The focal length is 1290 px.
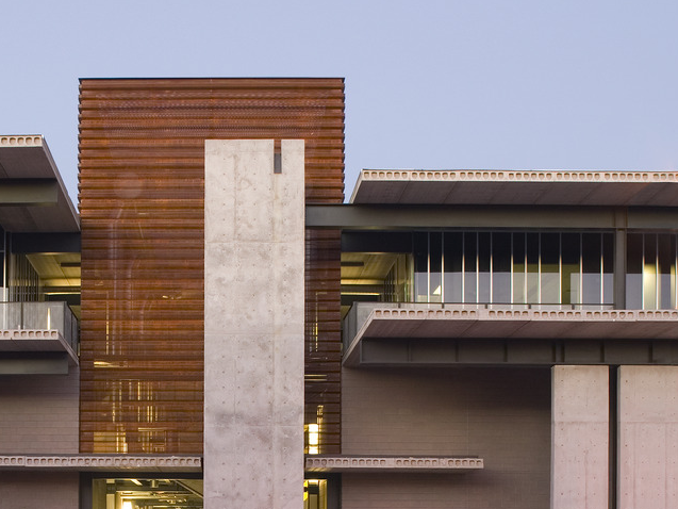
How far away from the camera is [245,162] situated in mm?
31204

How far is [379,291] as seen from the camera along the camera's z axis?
37.4m

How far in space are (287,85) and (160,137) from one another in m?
3.54

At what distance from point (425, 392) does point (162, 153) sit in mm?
9099

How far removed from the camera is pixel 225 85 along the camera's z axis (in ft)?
109

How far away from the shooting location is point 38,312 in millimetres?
31219

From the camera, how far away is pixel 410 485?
107 ft

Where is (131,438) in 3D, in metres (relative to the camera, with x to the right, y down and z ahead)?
(-5.28, 4.67, 32.37)

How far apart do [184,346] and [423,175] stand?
765 centimetres

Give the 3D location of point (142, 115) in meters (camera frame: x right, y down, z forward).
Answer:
(-5.06, -3.56, 32.80)

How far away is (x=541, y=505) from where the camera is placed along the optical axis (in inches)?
1306

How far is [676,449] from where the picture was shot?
30.6 meters

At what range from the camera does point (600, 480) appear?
30232 mm

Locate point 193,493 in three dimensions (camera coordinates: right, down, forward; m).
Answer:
(-5.02, 8.23, 43.91)

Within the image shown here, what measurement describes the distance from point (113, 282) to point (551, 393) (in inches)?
443

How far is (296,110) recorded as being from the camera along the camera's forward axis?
3299cm

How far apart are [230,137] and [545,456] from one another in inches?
452

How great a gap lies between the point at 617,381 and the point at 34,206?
1445cm
